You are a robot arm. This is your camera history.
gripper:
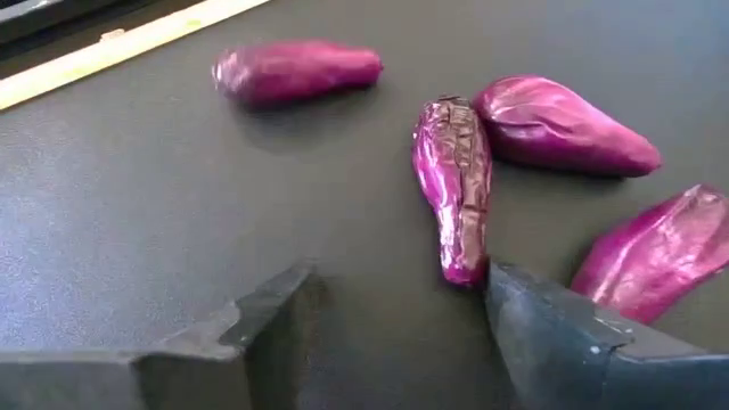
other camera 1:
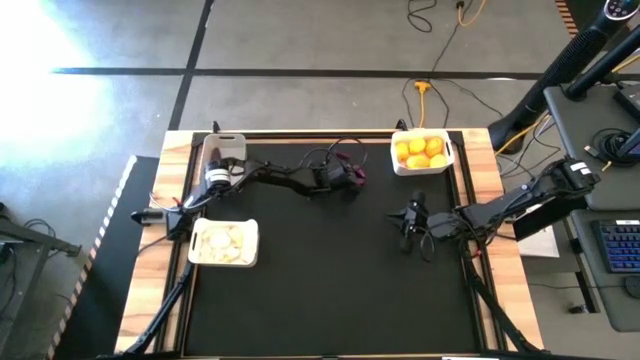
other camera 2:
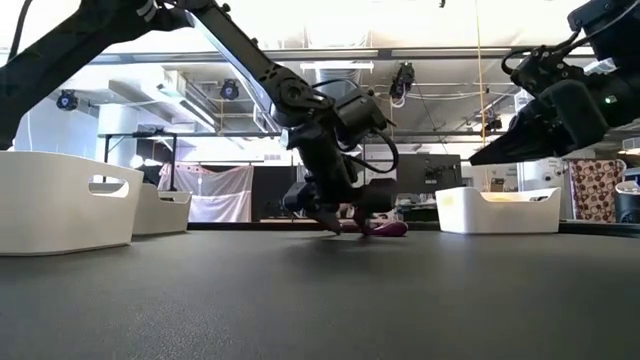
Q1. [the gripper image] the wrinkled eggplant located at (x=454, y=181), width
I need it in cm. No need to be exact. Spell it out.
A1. two centimetres

